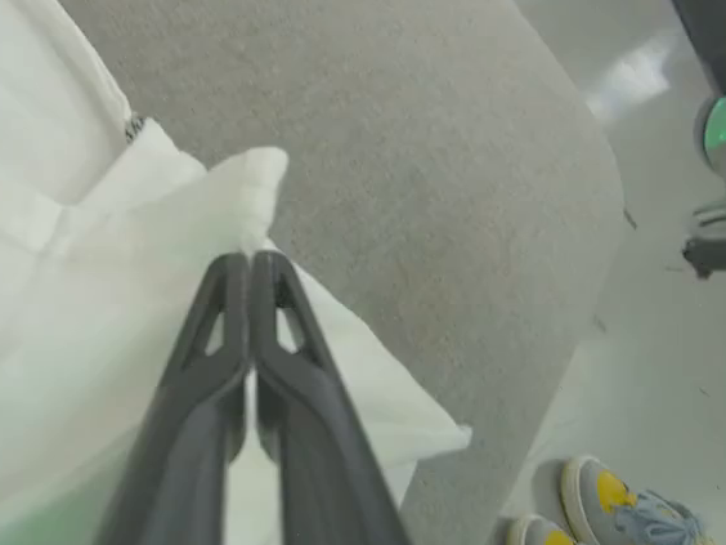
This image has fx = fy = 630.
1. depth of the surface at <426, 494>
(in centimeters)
25.1
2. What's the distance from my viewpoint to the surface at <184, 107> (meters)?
0.216
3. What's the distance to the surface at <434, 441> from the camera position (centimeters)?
24.6
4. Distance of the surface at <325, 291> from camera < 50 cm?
Yep
